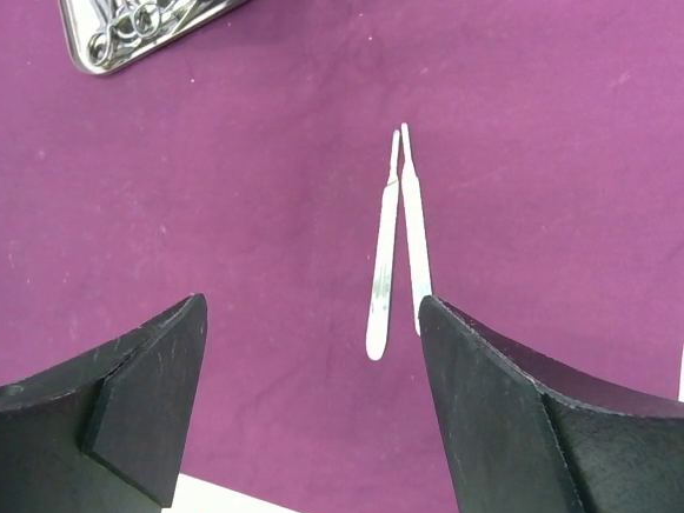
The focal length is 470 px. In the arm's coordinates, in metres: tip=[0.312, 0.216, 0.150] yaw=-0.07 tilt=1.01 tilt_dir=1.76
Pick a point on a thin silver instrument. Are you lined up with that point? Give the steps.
Thin silver instrument: pixel (376, 335)
Where the gripper would land if lowered straight down: (401, 299)
Error right in the image ≈ -0.017 m
Error up in the image ≈ -0.021 m
Image right, in the arm's axes = (cos(yaw), sin(yaw)) = (cos(-0.07), sin(-0.07)) = (0.998, -0.070)
Image up, in the arm's axes = (-sin(yaw), cos(yaw)) = (0.070, 0.998)
Move = error right × image right + error up × image up = -0.017 × (0.998, -0.070) + (-0.021) × (0.070, 0.998) = (-0.018, -0.020) m
Target = tip + move = (0.312, 0.216) + (-0.018, -0.020) = (0.294, 0.196) m
Length of the move = √((-0.018)² + (-0.020)²) = 0.027 m
Lined up (within 0.02 m)? 0.027 ≥ 0.02, so no
